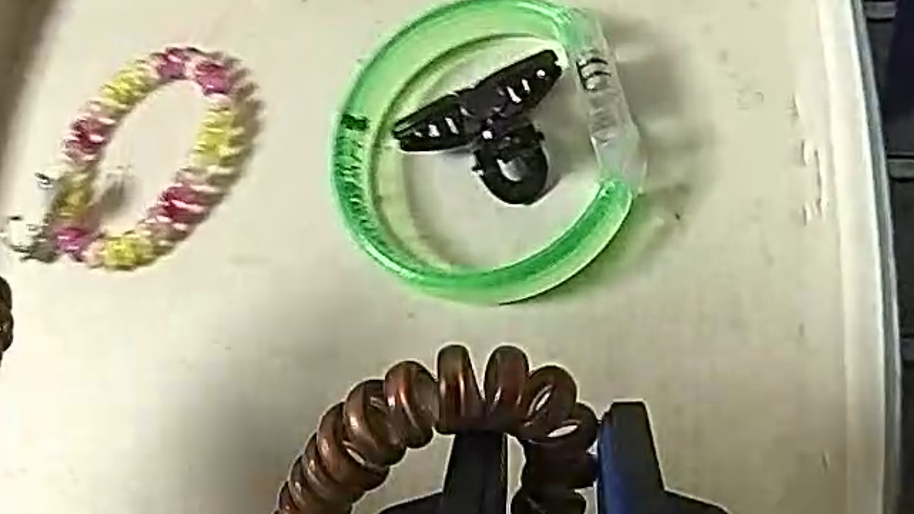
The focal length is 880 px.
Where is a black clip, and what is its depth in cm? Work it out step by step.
Location: (492, 119)
Opposite edges: (471, 86), (525, 203)
Apparent size = √((525 − 471)² + (203 − 86)²) = 129 px
Physical size ≈ 3.0 cm
Distance from the camera = focal length × physical size ÷ apparent size = 880 × 3.0 ÷ 129 = 20.5 cm
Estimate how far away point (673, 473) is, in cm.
18.3
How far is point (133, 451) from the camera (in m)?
0.217
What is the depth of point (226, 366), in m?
0.217
